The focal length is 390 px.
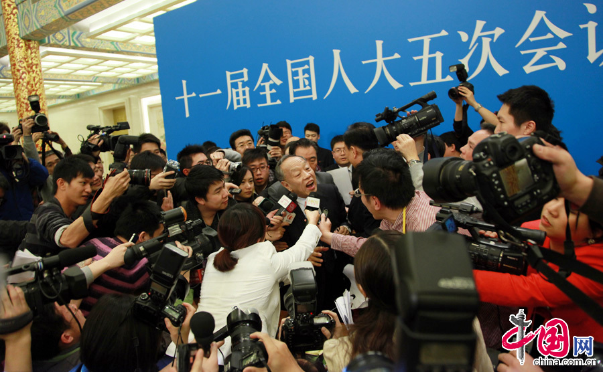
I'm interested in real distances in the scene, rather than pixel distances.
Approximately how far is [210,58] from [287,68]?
111cm

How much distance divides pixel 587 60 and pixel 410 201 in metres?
2.05

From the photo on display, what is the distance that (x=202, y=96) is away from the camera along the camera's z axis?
472 centimetres

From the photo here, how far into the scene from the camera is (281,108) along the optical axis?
4.14m

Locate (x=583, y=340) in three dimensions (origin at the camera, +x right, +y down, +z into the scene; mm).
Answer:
(792, 435, 1089)

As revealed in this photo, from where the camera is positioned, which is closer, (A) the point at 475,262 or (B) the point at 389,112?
(A) the point at 475,262

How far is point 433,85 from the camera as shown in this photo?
3.25 m

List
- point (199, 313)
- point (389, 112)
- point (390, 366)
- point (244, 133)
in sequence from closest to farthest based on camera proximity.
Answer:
point (390, 366), point (199, 313), point (389, 112), point (244, 133)

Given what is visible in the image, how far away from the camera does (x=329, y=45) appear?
12.3ft

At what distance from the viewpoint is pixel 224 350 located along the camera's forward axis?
1.46 metres

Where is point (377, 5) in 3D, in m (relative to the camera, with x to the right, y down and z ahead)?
(0.67, -1.60, 3.44)

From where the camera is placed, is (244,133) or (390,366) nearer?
(390,366)

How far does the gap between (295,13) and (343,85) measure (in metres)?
0.92

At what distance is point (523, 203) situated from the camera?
80 centimetres

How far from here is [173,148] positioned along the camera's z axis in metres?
5.05

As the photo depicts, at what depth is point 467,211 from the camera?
1.15m

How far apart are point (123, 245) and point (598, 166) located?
10.1ft

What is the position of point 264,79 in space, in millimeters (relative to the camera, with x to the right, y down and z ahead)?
(-397, -1155, 4223)

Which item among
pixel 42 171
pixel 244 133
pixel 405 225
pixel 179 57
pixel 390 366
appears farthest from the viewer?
pixel 179 57

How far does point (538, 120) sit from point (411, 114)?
61 cm

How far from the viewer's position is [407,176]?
163 cm

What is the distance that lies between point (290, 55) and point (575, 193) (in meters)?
3.50

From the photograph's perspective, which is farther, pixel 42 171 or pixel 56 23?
pixel 56 23
